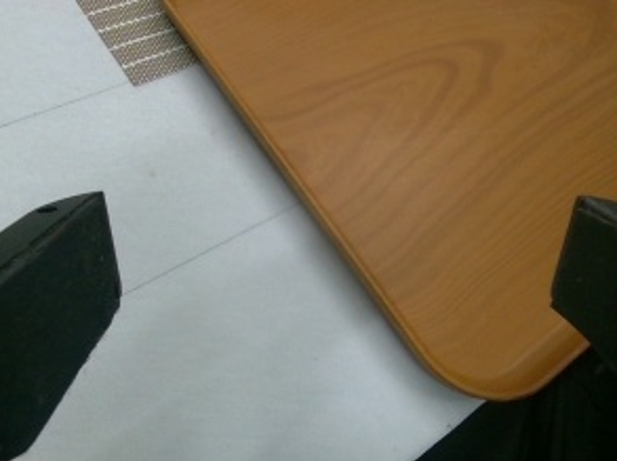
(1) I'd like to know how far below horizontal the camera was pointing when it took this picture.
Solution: Around 61 deg
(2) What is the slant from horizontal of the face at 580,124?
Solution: Around 1 deg
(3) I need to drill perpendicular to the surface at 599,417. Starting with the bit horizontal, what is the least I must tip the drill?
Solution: Around 83 deg
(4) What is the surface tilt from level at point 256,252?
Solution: Around 0 deg
